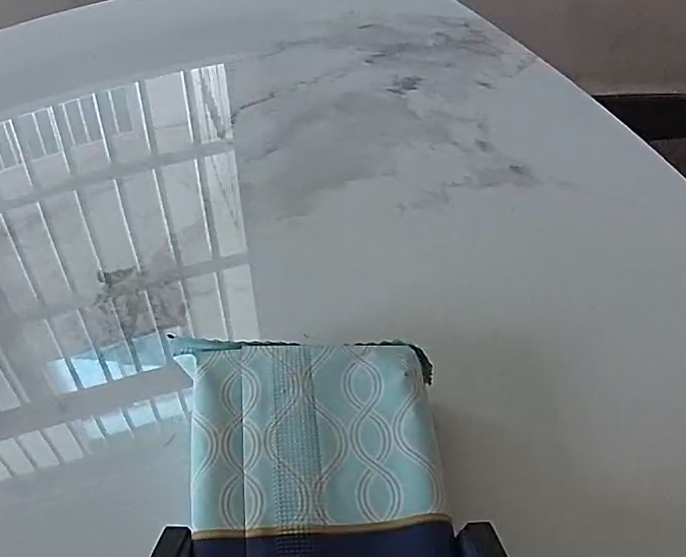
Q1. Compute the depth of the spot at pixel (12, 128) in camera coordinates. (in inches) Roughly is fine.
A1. The depth is 11 inches.

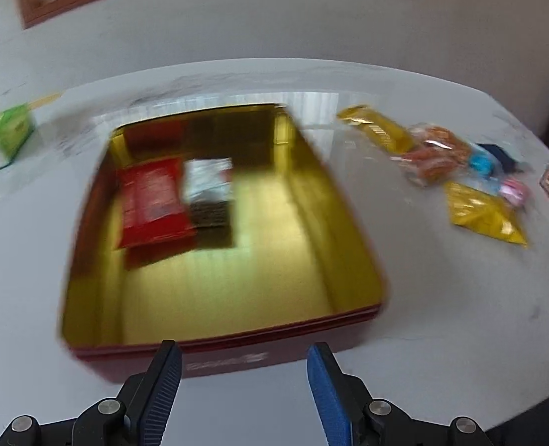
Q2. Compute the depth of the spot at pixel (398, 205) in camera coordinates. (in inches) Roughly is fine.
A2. The depth is 11 inches.

